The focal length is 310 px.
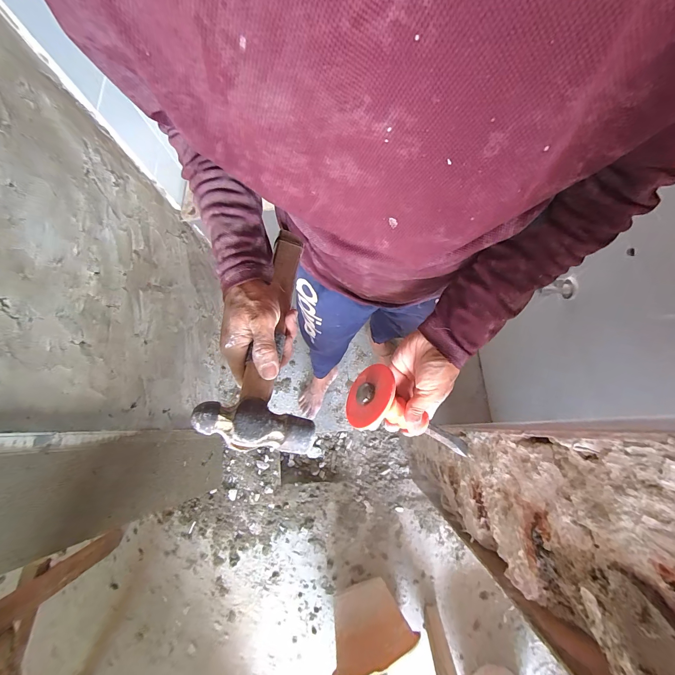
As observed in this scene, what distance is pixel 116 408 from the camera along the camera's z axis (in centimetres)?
71.2

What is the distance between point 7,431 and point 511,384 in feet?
3.773

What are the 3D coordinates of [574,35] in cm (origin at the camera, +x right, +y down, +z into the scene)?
(10.0, -12.7, 13.1)

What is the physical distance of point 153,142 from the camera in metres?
0.908

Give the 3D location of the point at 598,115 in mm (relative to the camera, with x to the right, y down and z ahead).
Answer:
(147, -125, 175)

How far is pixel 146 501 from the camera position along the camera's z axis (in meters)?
0.748

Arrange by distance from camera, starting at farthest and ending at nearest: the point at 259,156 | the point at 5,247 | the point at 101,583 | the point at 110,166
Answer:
the point at 101,583, the point at 110,166, the point at 5,247, the point at 259,156

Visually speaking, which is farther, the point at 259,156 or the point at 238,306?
the point at 238,306

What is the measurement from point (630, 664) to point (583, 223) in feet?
1.020

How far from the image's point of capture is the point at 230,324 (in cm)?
31.3

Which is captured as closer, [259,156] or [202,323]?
[259,156]

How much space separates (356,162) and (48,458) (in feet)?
2.246

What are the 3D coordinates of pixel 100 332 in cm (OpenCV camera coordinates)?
(-52.8, -1.1, 69.1)

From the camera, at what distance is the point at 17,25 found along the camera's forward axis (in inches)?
22.39

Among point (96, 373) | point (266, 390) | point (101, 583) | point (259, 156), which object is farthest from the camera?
point (101, 583)

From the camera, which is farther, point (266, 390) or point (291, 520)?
point (291, 520)

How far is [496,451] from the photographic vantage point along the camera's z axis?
34.5cm

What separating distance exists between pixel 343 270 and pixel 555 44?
0.283 metres

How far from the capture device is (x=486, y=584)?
1.014 m

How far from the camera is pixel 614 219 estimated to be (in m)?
0.267

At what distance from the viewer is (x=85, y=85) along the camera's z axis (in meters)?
0.695

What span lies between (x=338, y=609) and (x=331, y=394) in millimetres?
656

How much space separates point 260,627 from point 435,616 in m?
0.557
